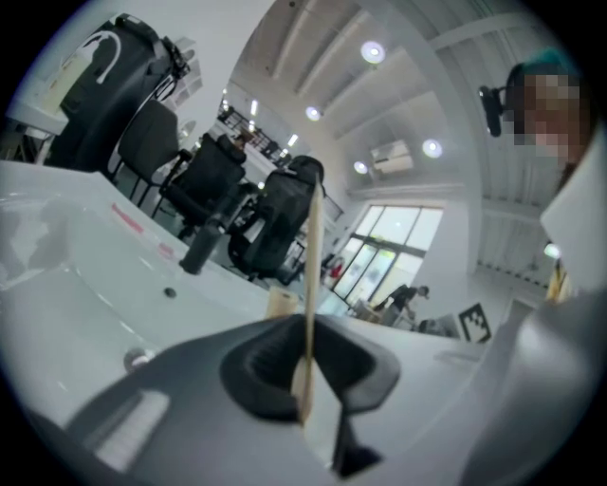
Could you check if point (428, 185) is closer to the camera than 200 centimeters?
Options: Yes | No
No
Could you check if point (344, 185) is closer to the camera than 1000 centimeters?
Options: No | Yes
Yes
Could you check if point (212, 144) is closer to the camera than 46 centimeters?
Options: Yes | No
No
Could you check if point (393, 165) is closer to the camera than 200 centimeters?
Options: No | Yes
No
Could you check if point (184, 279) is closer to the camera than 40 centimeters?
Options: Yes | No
Yes
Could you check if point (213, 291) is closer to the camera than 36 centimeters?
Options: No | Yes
Yes
